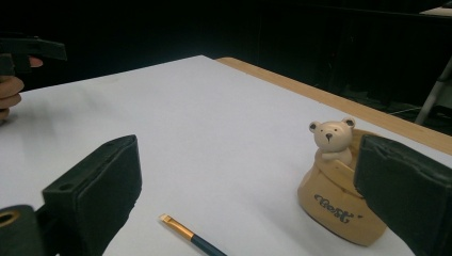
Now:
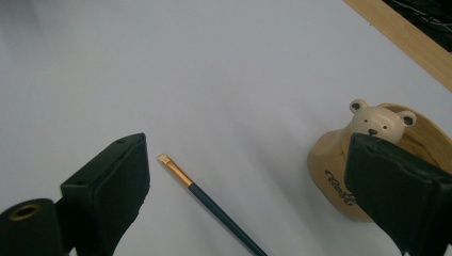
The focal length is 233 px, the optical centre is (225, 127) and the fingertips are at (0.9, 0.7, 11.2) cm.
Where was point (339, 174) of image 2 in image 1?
[326, 193]
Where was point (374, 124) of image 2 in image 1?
[328, 130]
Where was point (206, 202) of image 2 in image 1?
[209, 250]
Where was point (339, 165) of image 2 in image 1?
[322, 183]
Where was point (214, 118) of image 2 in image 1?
[208, 180]
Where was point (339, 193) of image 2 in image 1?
[333, 213]
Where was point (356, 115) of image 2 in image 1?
[315, 132]
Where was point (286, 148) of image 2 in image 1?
[276, 194]
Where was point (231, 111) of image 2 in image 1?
[221, 173]
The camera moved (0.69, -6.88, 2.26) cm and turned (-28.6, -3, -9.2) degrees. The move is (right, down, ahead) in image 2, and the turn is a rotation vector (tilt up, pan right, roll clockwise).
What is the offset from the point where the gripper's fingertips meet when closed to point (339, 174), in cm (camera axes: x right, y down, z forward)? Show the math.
In image 1: (326, 193)
Lens distortion: small
Without the rotation = (326, 193) rotated by (28.6, 3, 9.2) degrees = (335, 91)
Shift in y = 91 - 174 = -83 px
Pixels from centre = 91 - 127 = -36 px
Depth = (focal length * move down - pixels from centre * move ahead) / shift = (233 * (-6.88) - (-36) * 2.26) / (-83) = (-1603.04 - (-81.36)) / (-83) = -1521.68 / (-83) = 18.3 cm
Right of the camera = (x - centre x) * depth / focal length = (339 - 225) * 18.3 / 233 = 9.0 cm
Down from the camera = (y - centre y) * depth / focal length = (174 - 127) * 18.3 / 233 = 3.7 cm
Offset = (right, down, depth) - fingertips = (9.0, 3.7, 18.3) - (0.9, 0.7, 11.2) = (8.1, 3.0, 7.1) cm
If I closed now, would that point be between the fingertips? no
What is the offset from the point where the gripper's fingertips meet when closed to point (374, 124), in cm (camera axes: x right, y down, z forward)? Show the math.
In image 1: (328, 130)
Lens distortion: small
Without the rotation = (328, 130) rotated by (28.6, 3, 9.2) degrees = (364, 24)
Shift in y = 24 - 124 = -100 px
Pixels from centre = 24 - 127 = -103 px
Depth = (focal length * move down - pixels from centre * move ahead) / shift = (233 * (-6.88) - (-103) * 2.26) / (-100) = (-1603.04 - (-232.78)) / (-100) = -1370.26 / (-100) = 13.7 cm
Right of the camera = (x - centre x) * depth / focal length = (374 - 225) * 13.7 / 233 = 8.8 cm
Down from the camera = (y - centre y) * depth / focal length = (124 - 127) * 13.7 / 233 = -0.2 cm
Offset = (right, down, depth) - fingertips = (8.8, -0.2, 13.7) - (0.9, 0.7, 11.2) = (7.9, -0.9, 2.5) cm
If I closed now, would that point be between the fingertips? no
